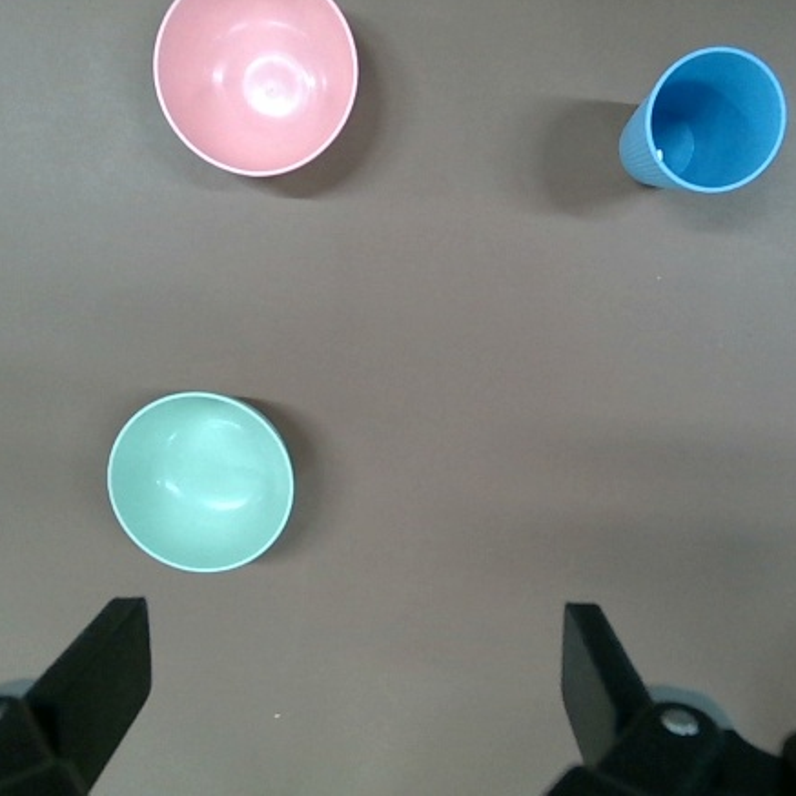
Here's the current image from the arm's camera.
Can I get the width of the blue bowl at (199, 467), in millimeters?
about 133 mm
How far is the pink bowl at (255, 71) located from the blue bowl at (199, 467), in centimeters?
about 30.0 cm
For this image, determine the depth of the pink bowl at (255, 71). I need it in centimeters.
about 50.3 cm
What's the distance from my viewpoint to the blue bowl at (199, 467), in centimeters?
about 55.3 cm
